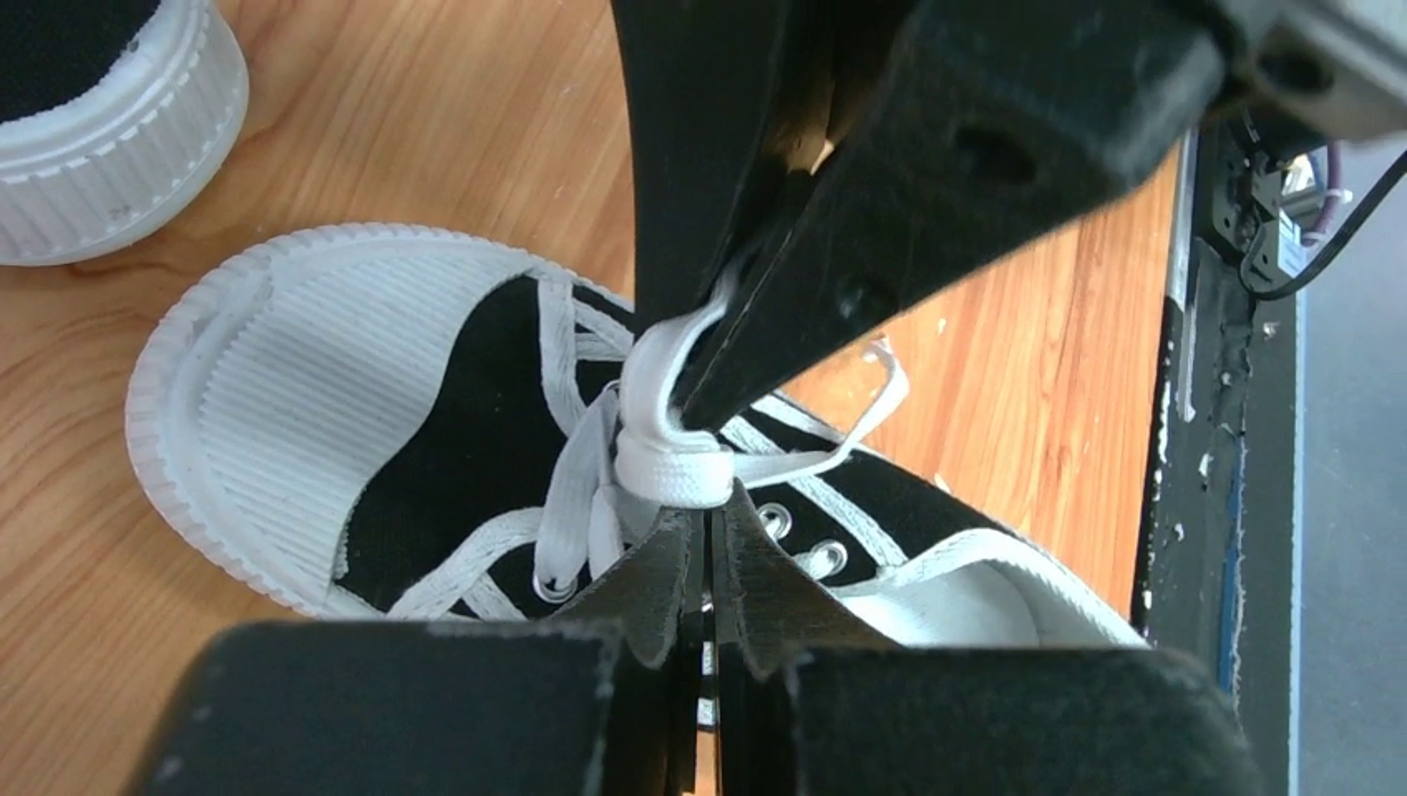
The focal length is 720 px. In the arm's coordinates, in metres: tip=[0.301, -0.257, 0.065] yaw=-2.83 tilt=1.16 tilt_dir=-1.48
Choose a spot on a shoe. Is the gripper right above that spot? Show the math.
Shoe: at (125, 92)
Going straight down, the gripper lands at: (615, 506)
Error right in the image ≈ -0.108 m
Error up in the image ≈ 0.062 m
Image right, in the arm's axes = (cos(yaw), sin(yaw)) = (cos(-2.83), sin(-2.83)) = (-0.952, -0.307)
Image up, in the arm's axes = (-sin(yaw), cos(yaw)) = (0.307, -0.952)
Move = error right * image right + error up * image up = -0.108 * (-0.952, -0.307) + 0.062 * (0.307, -0.952) = (0.122, -0.026) m
New position = tip + move = (0.301, -0.257) + (0.122, -0.026) = (0.423, -0.283) m
Distance to move = sqrt(0.122^2 + (-0.026)^2) = 0.125 m
Lined up (within 0.02 m)? 0.125 >= 0.02, so no
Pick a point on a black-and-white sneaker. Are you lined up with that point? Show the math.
Black-and-white sneaker: at (374, 397)
Going straight down, the gripper lands at: (615, 506)
Error right in the image ≈ -0.064 m
Error up in the image ≈ 0.015 m
Image right, in the arm's axes = (cos(yaw), sin(yaw)) = (cos(-2.83), sin(-2.83)) = (-0.952, -0.307)
Image up, in the arm's axes = (-sin(yaw), cos(yaw)) = (0.307, -0.952)
Move = error right * image right + error up * image up = -0.064 * (-0.952, -0.307) + 0.015 * (0.307, -0.952) = (0.066, 0.005) m
New position = tip + move = (0.301, -0.257) + (0.066, 0.005) = (0.367, -0.252) m
Distance to move = sqrt(0.066^2 + 0.005^2) = 0.066 m
Lined up (within 0.02 m)? 0.066 >= 0.02, so no
